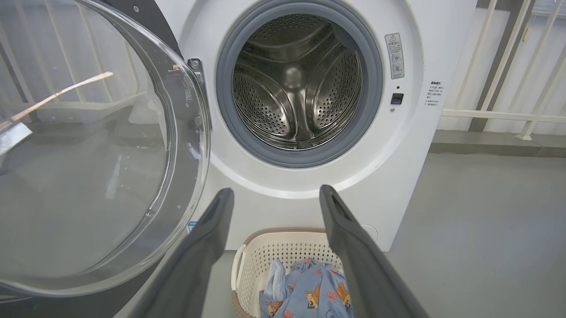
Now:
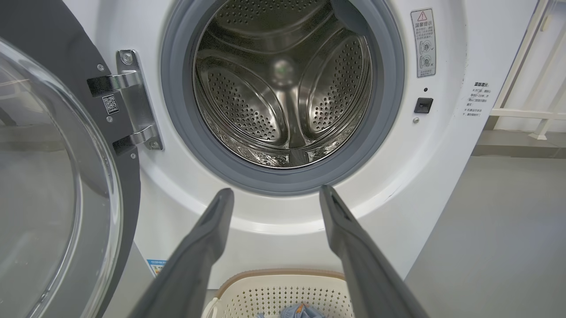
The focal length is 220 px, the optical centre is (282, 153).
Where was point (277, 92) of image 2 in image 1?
[288, 93]
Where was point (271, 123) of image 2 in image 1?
[282, 119]
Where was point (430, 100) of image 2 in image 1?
[402, 94]
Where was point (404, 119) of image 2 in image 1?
[384, 108]
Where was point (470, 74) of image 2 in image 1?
[427, 76]
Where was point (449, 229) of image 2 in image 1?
[434, 211]
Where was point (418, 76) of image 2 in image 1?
[392, 78]
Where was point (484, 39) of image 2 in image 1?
[434, 52]
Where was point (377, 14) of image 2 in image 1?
[362, 37]
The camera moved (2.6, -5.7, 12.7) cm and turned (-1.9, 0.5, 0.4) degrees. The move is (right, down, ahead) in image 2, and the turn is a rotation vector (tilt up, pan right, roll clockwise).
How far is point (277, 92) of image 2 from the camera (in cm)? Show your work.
Match in image 1: (288, 93)
Lens distortion: small
With the camera's turn undone = (288, 93) rotated by (1.9, -0.5, -0.4) degrees = (286, 85)
Disparity in x = 286 - 277 = 9 px, too small to triangulate
Estimated depth ≈ 59.3 cm
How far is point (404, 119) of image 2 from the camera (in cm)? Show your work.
Match in image 1: (384, 108)
Lens distortion: small
With the camera's turn undone = (384, 108) rotated by (1.9, -0.5, -0.4) degrees = (382, 100)
Disparity in x = 382 - 404 = -22 px
Pixels from centre = 382 - 282 = 100 px
Depth = (focal length * move right - pixels from centre * move ahead) / disparity = (220 * 2.6 - 100 * 12.7) / (-22) = (572 - 1270) / (-22) = -698 / (-22) = 31.7 cm
